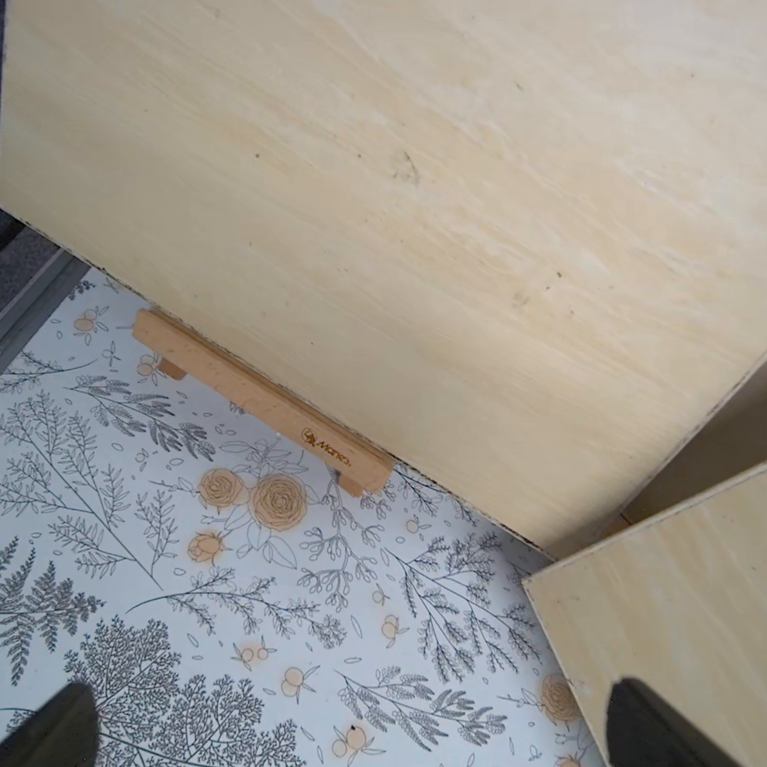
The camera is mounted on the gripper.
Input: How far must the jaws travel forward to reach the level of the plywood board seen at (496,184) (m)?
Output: About 0.214 m
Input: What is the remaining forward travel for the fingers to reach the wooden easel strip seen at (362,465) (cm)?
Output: About 21.7 cm
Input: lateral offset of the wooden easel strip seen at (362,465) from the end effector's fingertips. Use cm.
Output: Right: 1.0 cm
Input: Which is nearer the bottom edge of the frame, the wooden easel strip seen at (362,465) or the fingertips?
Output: The fingertips
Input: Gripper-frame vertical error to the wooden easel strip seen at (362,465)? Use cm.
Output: Down: 9.2 cm
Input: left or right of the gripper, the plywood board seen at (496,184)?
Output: Right
